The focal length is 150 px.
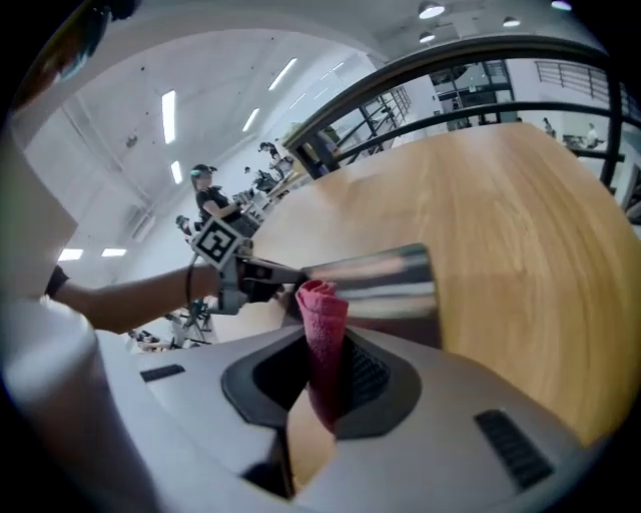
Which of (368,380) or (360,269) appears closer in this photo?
(368,380)

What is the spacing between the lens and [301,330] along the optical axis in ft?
0.299

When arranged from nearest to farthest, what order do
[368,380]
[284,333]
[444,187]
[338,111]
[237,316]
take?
[368,380] → [284,333] → [444,187] → [237,316] → [338,111]

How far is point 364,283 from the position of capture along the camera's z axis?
20.6 centimetres

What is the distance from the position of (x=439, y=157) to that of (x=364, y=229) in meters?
0.271

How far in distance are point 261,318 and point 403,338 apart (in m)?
0.279

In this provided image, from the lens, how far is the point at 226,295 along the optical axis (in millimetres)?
219

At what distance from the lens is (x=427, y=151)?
0.316 meters

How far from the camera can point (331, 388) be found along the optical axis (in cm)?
8.0

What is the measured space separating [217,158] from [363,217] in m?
6.107

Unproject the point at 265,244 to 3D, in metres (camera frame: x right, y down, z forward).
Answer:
(-0.230, -0.021, 0.566)

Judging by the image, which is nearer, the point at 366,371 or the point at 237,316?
the point at 366,371

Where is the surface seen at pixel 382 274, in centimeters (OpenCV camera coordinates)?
(8.0, 3.3, 19.7)

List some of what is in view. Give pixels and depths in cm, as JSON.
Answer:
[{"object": "cloth", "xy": [324, 330], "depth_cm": 8.1}]

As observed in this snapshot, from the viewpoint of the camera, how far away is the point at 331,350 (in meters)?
0.082

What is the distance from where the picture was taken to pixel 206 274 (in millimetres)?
216

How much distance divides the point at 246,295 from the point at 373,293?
0.211 meters

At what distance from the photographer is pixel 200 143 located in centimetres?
343.4
